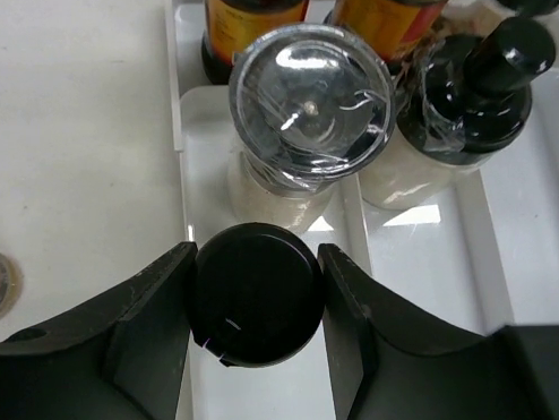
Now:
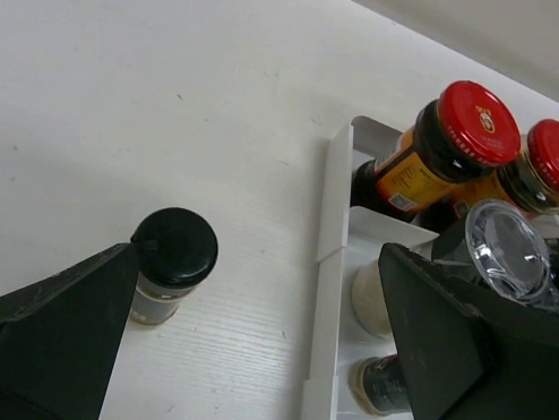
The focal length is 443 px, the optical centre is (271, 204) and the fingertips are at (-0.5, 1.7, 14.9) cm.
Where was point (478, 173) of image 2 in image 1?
out of view
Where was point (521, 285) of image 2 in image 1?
[329, 152]
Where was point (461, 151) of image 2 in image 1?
out of view
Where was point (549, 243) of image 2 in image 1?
[432, 51]
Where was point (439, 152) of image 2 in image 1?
out of view
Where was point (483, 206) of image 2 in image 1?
[263, 46]
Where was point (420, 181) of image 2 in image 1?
[239, 27]
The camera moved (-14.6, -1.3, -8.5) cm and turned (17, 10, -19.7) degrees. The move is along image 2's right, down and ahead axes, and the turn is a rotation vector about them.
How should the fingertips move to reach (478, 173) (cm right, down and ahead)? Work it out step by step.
Match in image 1: out of view, so can't triangulate
Depth ~ 30.0 cm
Right of the camera = (x - centre x) * depth / focal length = (478 - 271) * 30.0 / 443 = 14.0 cm
Down from the camera = (y - centre y) * depth / focal length = (173 - 204) * 30.0 / 443 = -2.1 cm
Offset = (right, down, depth) - fingertips = (14.0, -2.1, 30.0) - (-0.5, 1.7, 14.9) = (14.5, -3.8, 15.1) cm
Between the fingers? no
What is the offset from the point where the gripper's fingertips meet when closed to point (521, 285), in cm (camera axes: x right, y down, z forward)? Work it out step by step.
Match in image 1: (329, 152)
Lens distortion: small
Without the rotation = (329, 152) rotated by (-17, -10, 19.7) degrees = (244, 292)
Disparity in x = 244 - 521 = -277 px
Pixels from centre = 244 - 271 = -27 px
Depth = (focal length * move right - pixels from centre * move ahead) / disparity = (443 * (-14.6) - (-27) * (-8.5)) / (-277) = (-6467.8 - 229.5) / (-277) = -6697.3 / (-277) = 24.2 cm
Right of the camera ~ 13.8 cm
Down from the camera ~ 4.5 cm
Offset = (right, down, depth) - fingertips = (13.8, 4.5, 24.2) - (-0.5, 1.7, 14.9) = (14.3, 2.8, 9.3) cm
Between the fingers? no
